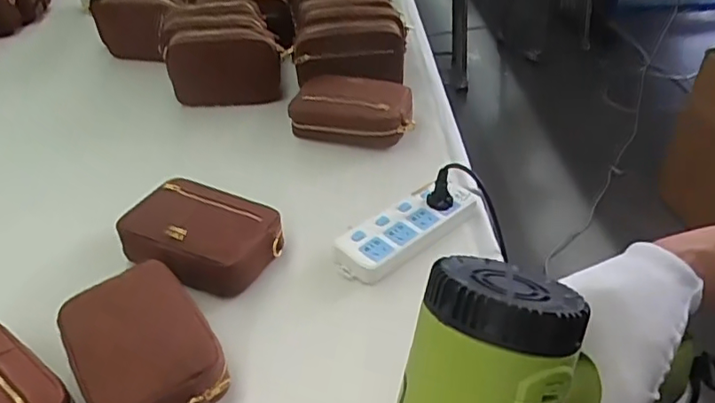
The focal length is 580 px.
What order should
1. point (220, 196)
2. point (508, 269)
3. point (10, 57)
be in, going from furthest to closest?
point (10, 57) > point (220, 196) > point (508, 269)

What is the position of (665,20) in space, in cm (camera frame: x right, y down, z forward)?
(134.3, -78.7, 252.2)

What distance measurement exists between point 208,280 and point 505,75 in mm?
1818

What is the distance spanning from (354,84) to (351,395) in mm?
474

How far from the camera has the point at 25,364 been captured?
21.40 inches

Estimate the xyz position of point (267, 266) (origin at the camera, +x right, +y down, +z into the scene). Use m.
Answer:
(-0.110, 0.079, 0.706)

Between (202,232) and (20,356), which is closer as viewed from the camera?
(20,356)

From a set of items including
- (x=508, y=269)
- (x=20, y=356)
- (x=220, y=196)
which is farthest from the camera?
(x=220, y=196)

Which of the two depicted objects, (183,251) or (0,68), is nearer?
(183,251)

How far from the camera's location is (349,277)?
2.269 feet

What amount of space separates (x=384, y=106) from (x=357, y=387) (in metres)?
0.423

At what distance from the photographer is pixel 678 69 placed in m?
2.461

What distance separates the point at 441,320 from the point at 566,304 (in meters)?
0.056

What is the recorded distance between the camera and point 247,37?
0.887m

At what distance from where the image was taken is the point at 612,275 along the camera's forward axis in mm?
312

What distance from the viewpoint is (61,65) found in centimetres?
119.5

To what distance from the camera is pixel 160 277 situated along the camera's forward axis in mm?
615

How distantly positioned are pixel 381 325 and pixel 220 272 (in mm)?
191

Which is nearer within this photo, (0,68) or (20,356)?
(20,356)

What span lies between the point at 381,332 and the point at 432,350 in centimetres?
41.1

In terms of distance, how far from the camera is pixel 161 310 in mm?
572

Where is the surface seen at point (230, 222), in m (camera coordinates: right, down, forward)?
(-0.151, 0.025, 0.687)

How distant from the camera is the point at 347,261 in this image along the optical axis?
69.5 centimetres
